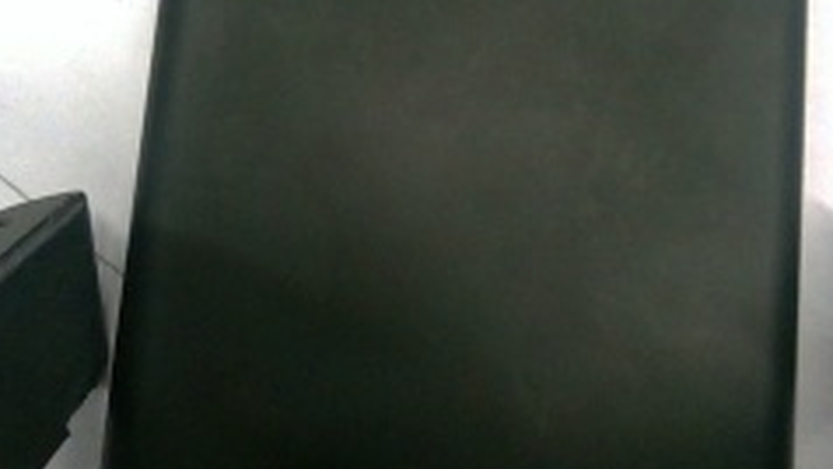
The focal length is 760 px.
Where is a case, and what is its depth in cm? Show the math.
Position in the image: (470, 117)
Opposite edges: (138, 177), (800, 194)
Span in the image = sqrt((800 - 138)^2 + (194 - 177)^2) = 662 px
Physical span: about 7.5 cm
Depth = focal length * physical span / span in the image = 760 * 7.5 / 662 = 8.6 cm
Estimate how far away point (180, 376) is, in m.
0.08
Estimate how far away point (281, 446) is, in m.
0.08
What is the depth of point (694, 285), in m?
0.08
